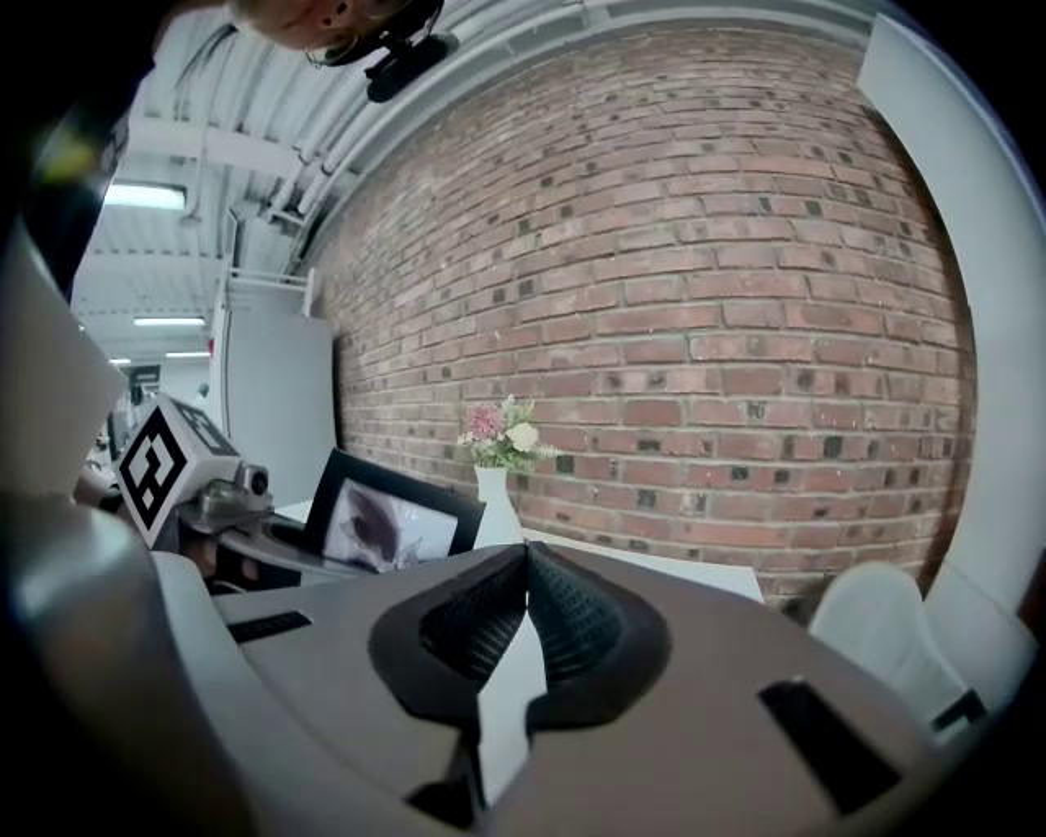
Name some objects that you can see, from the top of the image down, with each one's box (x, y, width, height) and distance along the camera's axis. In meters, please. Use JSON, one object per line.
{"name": "flower bouquet", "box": [458, 396, 103, 76], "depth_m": 0.381}
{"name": "white flower vase", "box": [476, 466, 47, 83], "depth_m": 0.428}

